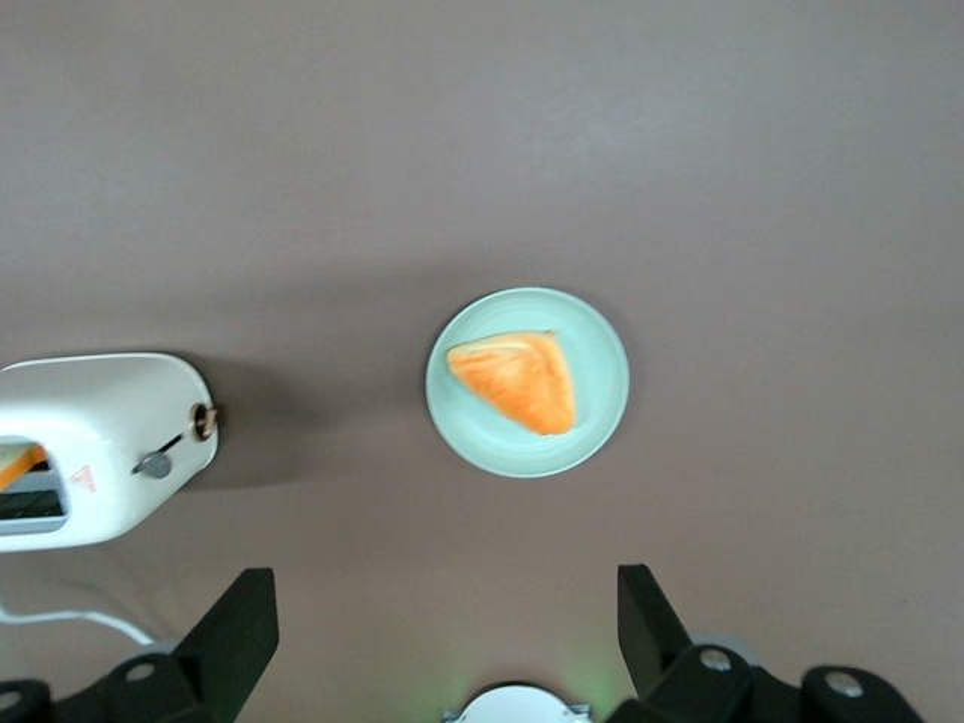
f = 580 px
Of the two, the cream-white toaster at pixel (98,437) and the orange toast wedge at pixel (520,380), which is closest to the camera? The cream-white toaster.
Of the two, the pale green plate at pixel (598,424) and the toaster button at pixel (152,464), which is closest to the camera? The toaster button.
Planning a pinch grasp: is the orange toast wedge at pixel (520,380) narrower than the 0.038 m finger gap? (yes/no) No.
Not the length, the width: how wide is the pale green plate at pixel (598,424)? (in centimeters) 20.3 cm.
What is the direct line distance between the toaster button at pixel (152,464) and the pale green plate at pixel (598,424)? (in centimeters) 41.1 cm.
